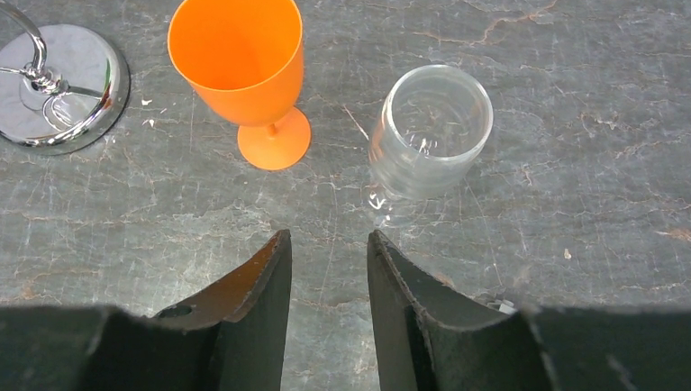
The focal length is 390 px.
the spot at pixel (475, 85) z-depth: 9 inches.
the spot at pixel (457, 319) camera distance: 3 inches.
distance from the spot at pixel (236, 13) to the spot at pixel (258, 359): 10 inches.
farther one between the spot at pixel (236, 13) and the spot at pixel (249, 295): The spot at pixel (236, 13).
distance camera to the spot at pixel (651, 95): 17 inches.
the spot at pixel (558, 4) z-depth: 18 inches.
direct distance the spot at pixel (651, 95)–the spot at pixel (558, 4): 6 inches.
